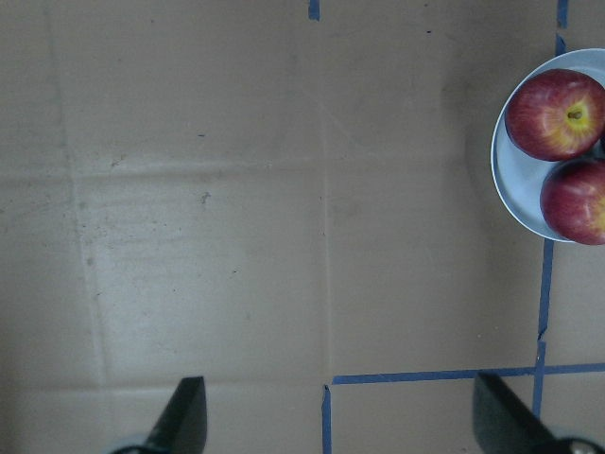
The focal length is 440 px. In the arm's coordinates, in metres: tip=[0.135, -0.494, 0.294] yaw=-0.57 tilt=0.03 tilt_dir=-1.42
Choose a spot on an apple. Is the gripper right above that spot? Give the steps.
Apple: pixel (555, 113)
Going straight down, the gripper lands at: (313, 248)
Gap right in the image ≈ 0.201 m
Gap up in the image ≈ 0.123 m
Image right, in the arm's axes = (cos(yaw), sin(yaw)) = (cos(-0.57), sin(-0.57)) = (0.842, -0.540)
Image up, in the arm's axes = (-sin(yaw), cos(yaw)) = (0.540, 0.842)
Move = gap right × image right + gap up × image up = 0.201 × (0.842, -0.540) + 0.123 × (0.540, 0.842) = (0.236, -0.005) m
New position = tip + move = (0.135, -0.494) + (0.236, -0.005) = (0.371, -0.499) m
Distance to move = √(0.236² + (-0.005)²) = 0.236 m
Lined up (within 0.02 m)? 0.236 ≥ 0.02, so no
